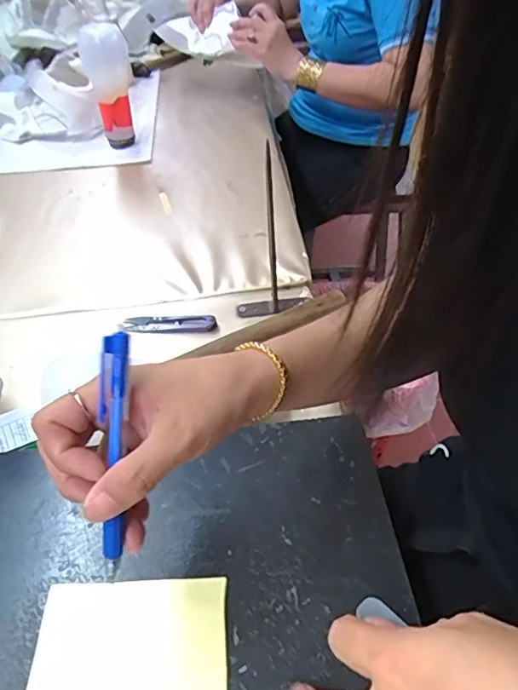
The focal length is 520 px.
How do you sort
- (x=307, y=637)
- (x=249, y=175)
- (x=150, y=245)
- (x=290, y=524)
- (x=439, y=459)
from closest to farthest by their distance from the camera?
1. (x=307, y=637)
2. (x=290, y=524)
3. (x=439, y=459)
4. (x=150, y=245)
5. (x=249, y=175)

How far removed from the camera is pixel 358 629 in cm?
22.6

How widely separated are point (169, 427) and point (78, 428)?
0.149 feet

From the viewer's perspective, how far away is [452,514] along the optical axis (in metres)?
0.403

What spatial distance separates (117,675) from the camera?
0.300 m

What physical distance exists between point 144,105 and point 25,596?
2.939 feet

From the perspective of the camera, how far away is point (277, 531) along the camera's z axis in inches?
14.11

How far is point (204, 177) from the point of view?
2.591ft

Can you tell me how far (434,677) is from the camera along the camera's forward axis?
0.190 m

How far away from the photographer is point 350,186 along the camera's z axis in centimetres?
112.4

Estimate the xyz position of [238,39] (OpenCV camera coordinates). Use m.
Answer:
(-0.034, -0.525, 0.894)

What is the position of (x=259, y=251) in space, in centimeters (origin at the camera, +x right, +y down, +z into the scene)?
(0.1, -11.3, 62.7)

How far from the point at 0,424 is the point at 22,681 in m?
0.217

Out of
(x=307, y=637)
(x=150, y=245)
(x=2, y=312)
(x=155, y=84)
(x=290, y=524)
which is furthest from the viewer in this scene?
(x=155, y=84)

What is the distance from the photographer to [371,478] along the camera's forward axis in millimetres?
384

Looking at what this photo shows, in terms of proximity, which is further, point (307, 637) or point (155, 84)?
point (155, 84)

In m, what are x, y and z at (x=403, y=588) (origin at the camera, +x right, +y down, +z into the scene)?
(0.092, 0.155, 0.331)

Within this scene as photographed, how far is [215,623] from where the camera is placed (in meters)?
0.319

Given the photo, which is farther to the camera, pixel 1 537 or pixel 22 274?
pixel 22 274

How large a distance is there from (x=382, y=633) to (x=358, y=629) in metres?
0.014

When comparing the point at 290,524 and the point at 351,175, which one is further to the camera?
the point at 351,175

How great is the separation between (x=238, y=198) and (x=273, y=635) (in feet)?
1.909

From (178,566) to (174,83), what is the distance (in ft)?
3.123
